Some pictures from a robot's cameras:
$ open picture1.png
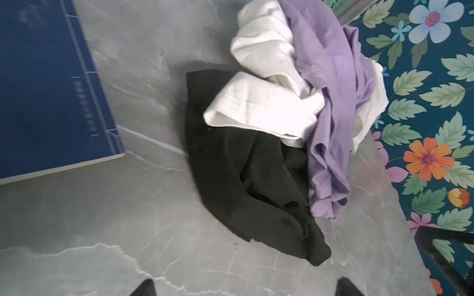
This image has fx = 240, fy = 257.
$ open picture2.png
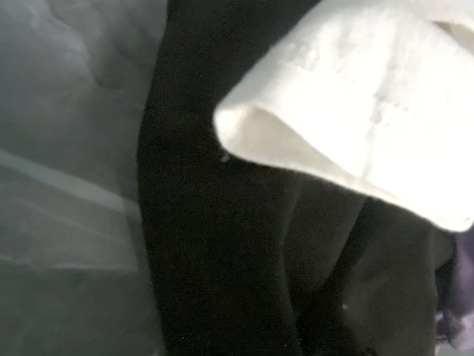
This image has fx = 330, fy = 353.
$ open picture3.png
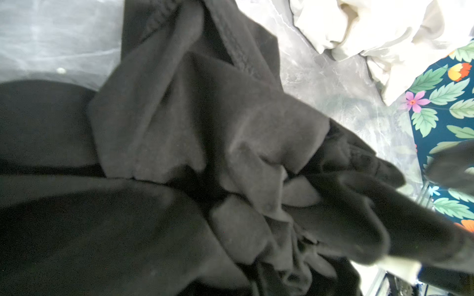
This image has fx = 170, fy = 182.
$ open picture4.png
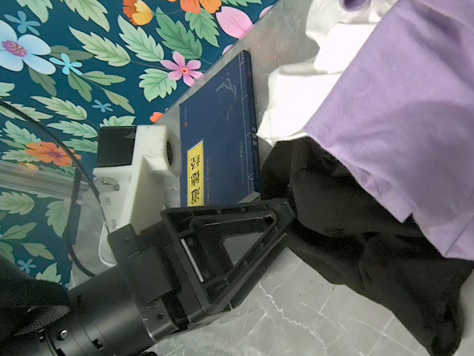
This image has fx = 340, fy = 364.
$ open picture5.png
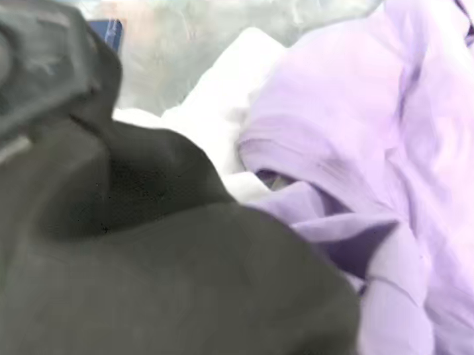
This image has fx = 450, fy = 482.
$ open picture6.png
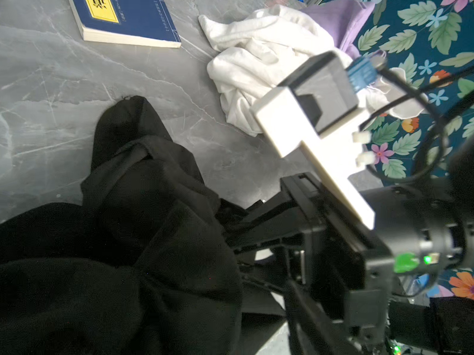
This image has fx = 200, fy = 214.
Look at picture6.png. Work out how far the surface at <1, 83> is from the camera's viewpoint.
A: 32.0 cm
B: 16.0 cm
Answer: B
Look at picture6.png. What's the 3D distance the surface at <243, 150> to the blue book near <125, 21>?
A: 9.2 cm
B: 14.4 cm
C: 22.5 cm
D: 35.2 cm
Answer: C
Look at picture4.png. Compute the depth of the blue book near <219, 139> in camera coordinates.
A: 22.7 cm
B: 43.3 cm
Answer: B
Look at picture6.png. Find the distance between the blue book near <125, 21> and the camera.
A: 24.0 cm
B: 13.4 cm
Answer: A
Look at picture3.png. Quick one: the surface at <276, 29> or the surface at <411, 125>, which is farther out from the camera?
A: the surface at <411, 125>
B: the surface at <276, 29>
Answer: A
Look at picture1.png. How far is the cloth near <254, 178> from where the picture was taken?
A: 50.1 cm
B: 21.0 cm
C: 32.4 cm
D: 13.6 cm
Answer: B
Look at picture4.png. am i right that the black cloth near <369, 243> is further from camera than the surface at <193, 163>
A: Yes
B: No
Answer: B
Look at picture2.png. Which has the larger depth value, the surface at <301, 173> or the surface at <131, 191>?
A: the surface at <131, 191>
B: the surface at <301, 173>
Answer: A
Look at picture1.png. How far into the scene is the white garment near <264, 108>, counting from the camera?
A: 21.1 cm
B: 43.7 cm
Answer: A
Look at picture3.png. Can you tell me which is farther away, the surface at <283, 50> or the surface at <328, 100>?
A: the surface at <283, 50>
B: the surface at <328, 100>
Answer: B
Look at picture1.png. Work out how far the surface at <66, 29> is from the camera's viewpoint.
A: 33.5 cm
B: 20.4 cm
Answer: B
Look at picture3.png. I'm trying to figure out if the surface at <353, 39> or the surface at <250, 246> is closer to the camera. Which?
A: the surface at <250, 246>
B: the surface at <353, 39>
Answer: A
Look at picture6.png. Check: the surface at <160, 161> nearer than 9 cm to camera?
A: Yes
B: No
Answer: B
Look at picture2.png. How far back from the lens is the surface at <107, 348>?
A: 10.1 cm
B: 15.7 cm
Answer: A
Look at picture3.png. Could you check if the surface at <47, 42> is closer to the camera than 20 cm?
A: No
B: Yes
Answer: B
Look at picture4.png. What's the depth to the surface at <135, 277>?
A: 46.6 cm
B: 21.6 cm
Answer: B
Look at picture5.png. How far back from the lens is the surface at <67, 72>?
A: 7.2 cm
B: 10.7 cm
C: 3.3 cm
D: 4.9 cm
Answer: A
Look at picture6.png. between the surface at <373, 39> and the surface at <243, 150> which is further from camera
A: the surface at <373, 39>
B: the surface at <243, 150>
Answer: A
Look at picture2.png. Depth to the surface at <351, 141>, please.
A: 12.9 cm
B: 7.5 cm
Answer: B
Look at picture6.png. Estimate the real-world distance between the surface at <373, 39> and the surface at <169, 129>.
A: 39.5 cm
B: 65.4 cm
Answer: B
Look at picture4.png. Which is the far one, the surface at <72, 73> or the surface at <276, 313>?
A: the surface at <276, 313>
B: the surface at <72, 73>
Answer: B
